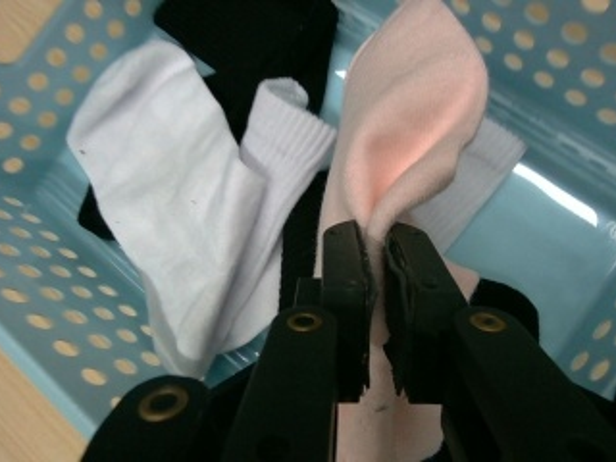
Query: Estimate how far point (276, 443) lies from the black sock at pixel (243, 43) in the physical scene.
(A) 3.7 inches (B) 8.4 inches (C) 5.6 inches
Result: (B) 8.4 inches
Query: Estimate how far point (320, 399) lies from the white sock at pixel (172, 210) in the physical scene.
(A) 13.4 inches (B) 28.6 inches (C) 6.3 inches (D) 61.2 inches
Result: (C) 6.3 inches
Query: Estimate how far point (149, 243) lies from point (524, 35) in the physical scene.
(A) 4.5 inches (B) 19.2 inches (C) 7.3 inches (D) 11.8 inches
Result: (C) 7.3 inches
Query: Estimate how far point (578, 324) lies from point (93, 372) in the physical scene.
(A) 7.6 inches (B) 15.4 inches
Result: (A) 7.6 inches
Query: distance from camera to point (524, 35)?
(A) 9.2 inches (B) 6.2 inches
Result: (B) 6.2 inches
Query: Depth to the white sock at pixel (172, 210), please.
(A) 7.7 inches (B) 4.2 inches
Result: (A) 7.7 inches
Query: How much further from the camera does the black sock at pixel (243, 43) appear to be than point (320, 399)?
(A) 13.7 inches (B) 4.5 inches (C) 6.5 inches (D) 9.5 inches
Result: (C) 6.5 inches
Query: Less than 3 inches from the camera: is that where point (578, 324) is?
(A) No (B) Yes
Result: (A) No
